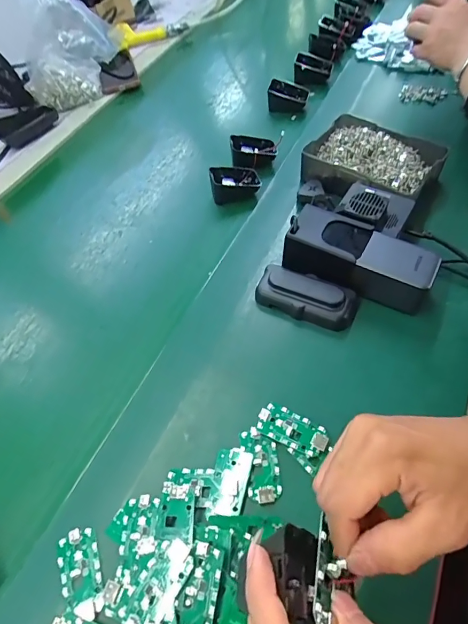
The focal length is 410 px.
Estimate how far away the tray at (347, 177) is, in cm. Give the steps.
Endpoints: (308, 143), (432, 184)
Real span ≈ 17.7 cm
Span in the image = √((432 - 308)² + (184 - 143)²) = 131 px
Depth = focal length × real span / span in the image = 410 × 17.7 / 131 = 55.4 cm
